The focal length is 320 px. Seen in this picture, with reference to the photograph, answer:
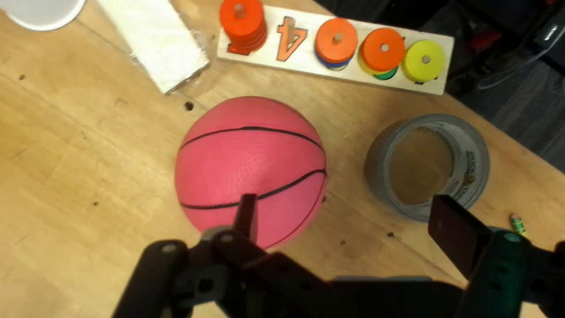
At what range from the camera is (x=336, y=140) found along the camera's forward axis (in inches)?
12.51

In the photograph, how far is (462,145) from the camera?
0.952 ft

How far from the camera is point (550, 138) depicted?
118.0cm

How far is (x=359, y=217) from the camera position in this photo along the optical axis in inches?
12.65

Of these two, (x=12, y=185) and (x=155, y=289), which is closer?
(x=155, y=289)

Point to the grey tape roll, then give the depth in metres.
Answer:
[375,172], 0.281 metres

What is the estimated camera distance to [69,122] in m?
0.323

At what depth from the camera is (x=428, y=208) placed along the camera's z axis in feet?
0.953

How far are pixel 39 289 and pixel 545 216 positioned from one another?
512 mm

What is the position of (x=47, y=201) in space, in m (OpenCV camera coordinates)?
(-0.240, 0.041, 0.327)

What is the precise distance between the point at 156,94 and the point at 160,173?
7.8 cm

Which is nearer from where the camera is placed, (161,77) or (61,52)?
(161,77)

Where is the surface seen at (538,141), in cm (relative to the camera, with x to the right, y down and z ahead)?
(92.7, -7.1, 118.1)

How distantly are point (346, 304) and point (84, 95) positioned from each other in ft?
1.114

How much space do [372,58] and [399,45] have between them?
25 mm

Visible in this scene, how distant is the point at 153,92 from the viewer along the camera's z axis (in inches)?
12.59

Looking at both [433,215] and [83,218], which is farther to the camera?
[83,218]

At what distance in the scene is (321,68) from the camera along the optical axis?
303 millimetres
